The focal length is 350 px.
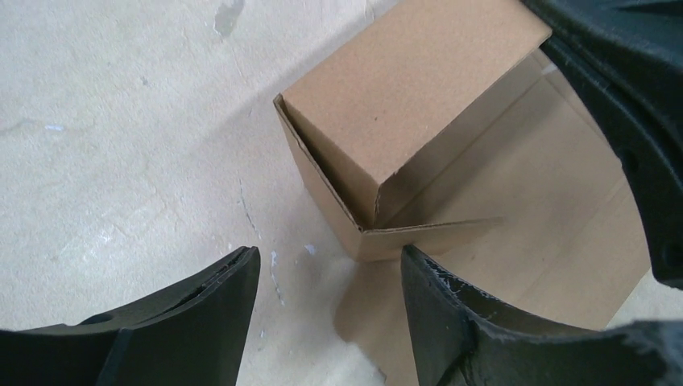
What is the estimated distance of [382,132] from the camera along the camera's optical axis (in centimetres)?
10.2

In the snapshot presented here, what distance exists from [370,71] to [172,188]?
138mm

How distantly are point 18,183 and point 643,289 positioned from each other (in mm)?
381

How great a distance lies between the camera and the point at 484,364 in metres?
0.06

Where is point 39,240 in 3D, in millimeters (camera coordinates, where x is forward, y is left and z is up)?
(179, 161, -23)

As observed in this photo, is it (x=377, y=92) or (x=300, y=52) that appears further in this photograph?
(x=300, y=52)

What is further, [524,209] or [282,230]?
[524,209]

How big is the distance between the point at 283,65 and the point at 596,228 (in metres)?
0.23

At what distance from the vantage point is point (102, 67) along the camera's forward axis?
0.20m

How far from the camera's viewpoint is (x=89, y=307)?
17.8 centimetres

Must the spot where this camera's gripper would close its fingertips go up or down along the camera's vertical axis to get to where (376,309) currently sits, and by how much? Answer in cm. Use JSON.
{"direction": "down", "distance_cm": 4.0}

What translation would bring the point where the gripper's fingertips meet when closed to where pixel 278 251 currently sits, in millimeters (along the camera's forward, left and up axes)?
(49, 31, -6)

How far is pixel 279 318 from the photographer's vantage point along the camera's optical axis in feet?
0.63

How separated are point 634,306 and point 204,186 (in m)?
0.28

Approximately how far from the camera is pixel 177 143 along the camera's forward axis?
0.20 metres

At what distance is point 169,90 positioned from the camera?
201mm

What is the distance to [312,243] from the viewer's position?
20.0 cm

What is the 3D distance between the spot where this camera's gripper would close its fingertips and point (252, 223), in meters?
0.07

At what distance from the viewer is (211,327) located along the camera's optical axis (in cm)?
9.5

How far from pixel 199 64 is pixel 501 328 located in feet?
0.69

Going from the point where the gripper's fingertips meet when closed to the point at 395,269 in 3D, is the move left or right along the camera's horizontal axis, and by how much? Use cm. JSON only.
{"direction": "right", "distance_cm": 3.7}

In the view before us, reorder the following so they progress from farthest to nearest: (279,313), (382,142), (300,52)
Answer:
(300,52), (279,313), (382,142)

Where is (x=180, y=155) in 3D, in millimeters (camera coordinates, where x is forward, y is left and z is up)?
(196, 94, 23)

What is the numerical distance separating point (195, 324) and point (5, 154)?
0.18m

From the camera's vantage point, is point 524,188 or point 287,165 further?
point 524,188

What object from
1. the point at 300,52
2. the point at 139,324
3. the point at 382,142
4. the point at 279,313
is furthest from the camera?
the point at 300,52

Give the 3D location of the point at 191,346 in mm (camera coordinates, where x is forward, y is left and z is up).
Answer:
(83, 37, -36)
